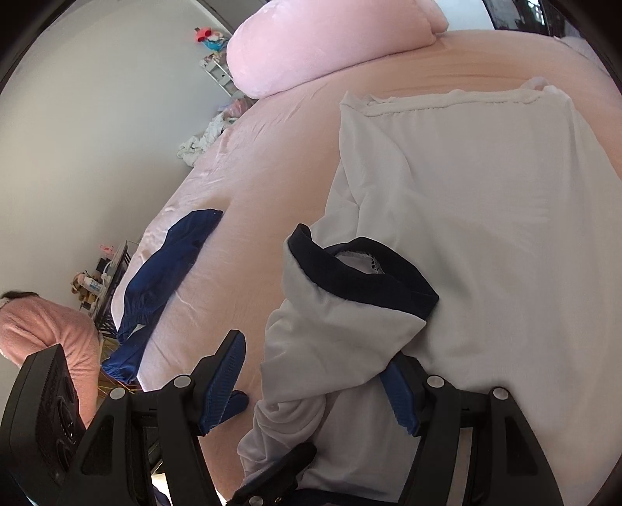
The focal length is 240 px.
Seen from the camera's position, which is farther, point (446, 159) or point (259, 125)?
point (259, 125)

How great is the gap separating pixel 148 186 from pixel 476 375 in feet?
6.847

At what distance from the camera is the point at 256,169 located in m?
0.388

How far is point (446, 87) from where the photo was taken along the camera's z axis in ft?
0.794

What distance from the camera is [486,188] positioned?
13.8cm

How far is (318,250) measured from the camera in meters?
0.105

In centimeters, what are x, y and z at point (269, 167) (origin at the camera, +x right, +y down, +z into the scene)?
(-6.6, -16.6, 35.7)

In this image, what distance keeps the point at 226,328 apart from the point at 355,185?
17.5 centimetres

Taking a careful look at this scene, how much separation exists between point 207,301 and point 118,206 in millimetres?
1781

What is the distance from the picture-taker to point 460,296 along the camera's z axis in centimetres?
10.3

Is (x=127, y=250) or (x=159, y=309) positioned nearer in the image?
(x=159, y=309)

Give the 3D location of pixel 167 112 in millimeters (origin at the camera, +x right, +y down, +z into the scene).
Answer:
(-1230, -1356, 1444)

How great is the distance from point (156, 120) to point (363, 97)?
77.65 inches

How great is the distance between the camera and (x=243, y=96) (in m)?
1.797

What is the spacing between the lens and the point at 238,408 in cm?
14.7

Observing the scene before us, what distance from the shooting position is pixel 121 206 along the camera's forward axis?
134.7 cm

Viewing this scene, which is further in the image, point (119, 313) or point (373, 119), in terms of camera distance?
point (119, 313)
